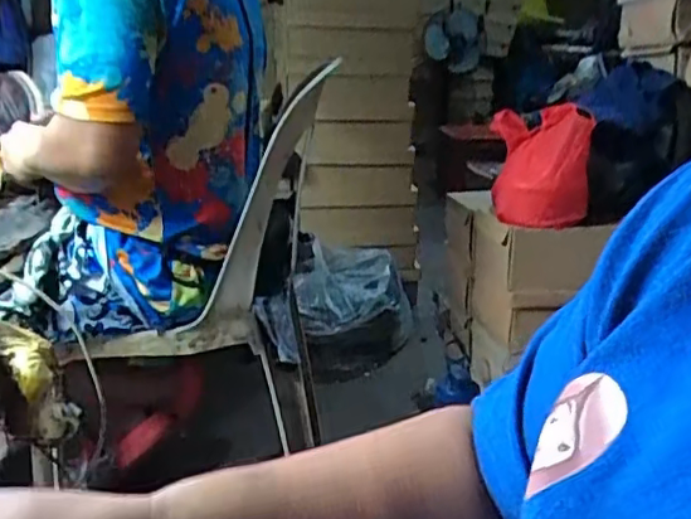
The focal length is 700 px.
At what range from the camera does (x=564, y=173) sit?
1046 millimetres

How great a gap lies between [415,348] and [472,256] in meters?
0.579

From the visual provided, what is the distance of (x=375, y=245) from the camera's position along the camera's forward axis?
6.575ft

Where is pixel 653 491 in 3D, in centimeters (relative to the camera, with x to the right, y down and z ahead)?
(8.1, 6.1, 18.5)

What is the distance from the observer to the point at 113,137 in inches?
33.76

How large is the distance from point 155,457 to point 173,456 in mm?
40

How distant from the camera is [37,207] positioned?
112.5 centimetres

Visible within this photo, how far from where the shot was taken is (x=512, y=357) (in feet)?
3.781

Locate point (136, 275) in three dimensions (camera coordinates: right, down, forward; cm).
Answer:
(-28.0, 2.1, 94.1)

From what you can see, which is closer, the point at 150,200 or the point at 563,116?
the point at 150,200

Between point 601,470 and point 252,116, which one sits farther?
point 252,116

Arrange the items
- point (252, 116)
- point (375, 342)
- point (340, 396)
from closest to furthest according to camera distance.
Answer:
point (252, 116) < point (340, 396) < point (375, 342)

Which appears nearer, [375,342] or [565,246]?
[565,246]

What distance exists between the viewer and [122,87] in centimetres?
85.2

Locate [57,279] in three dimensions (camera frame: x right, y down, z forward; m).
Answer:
(-0.382, 0.026, 0.932)

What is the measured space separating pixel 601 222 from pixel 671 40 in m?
0.343

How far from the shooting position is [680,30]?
3.709 feet

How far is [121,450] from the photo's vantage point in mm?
1133

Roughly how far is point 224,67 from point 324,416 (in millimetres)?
837

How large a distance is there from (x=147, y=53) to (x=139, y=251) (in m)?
0.257

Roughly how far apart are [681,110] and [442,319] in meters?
0.623

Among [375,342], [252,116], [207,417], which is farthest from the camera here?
[375,342]

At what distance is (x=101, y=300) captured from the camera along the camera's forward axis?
3.110ft
